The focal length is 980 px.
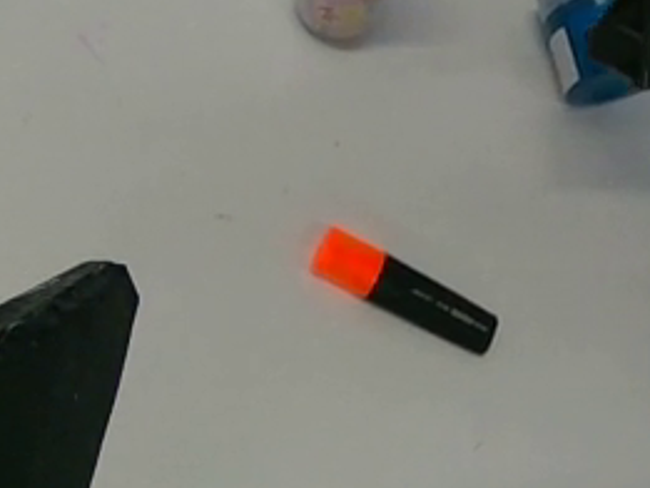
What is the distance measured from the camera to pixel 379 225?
53.4 cm

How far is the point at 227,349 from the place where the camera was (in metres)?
0.491

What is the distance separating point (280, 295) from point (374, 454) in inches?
3.66

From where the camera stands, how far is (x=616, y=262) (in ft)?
1.879

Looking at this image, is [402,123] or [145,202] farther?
[402,123]

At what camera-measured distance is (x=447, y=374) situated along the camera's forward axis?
20.48 inches

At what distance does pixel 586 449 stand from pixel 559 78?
227mm

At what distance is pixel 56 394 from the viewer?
12.9 centimetres

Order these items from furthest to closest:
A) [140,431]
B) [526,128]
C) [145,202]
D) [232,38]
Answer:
[526,128] > [232,38] > [145,202] > [140,431]

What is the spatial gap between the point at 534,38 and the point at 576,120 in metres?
0.059

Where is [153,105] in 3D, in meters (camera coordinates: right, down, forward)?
(-0.088, -0.072, 0.517)

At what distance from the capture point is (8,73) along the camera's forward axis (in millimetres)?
499

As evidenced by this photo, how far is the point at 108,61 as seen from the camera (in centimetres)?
51.7

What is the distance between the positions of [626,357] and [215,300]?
23.8 centimetres

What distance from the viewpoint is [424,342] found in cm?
52.1

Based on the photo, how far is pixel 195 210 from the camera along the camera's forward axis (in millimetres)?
506

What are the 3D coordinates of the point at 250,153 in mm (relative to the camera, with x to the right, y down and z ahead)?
(-39, -49, 524)

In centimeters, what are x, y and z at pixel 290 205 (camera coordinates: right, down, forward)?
(-1.7, -2.1, 52.2)

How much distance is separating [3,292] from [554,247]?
29.6 centimetres

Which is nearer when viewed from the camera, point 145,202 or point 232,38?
point 145,202

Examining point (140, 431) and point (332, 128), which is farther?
point (332, 128)

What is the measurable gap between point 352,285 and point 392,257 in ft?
0.086

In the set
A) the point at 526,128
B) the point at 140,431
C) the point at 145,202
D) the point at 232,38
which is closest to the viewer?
the point at 140,431
